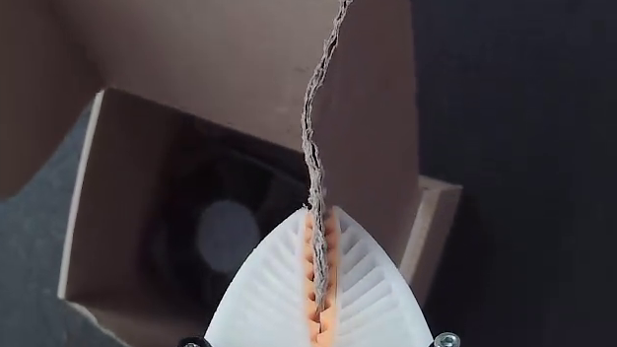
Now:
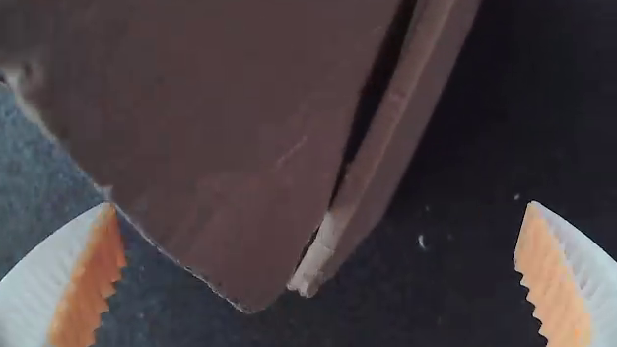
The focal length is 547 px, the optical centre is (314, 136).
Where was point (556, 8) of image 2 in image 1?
[498, 242]
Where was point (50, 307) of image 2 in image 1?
out of view
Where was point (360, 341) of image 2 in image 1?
out of view
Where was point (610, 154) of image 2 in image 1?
[535, 341]
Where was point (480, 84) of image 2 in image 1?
[438, 300]
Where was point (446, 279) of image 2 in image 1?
out of view
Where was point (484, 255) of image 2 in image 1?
out of view
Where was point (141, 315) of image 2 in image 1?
out of view
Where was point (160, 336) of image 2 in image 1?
out of view
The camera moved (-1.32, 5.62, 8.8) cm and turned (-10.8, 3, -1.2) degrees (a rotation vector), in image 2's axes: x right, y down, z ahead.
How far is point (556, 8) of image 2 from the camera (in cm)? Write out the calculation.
Same point in image 1: (498, 242)
Lens distortion: too large to triangulate
Depth by eye ≈ 18.7 cm
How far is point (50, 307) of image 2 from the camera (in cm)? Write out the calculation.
Same point in image 1: out of view, so can't triangulate
Depth by eye ≈ 10.0 cm
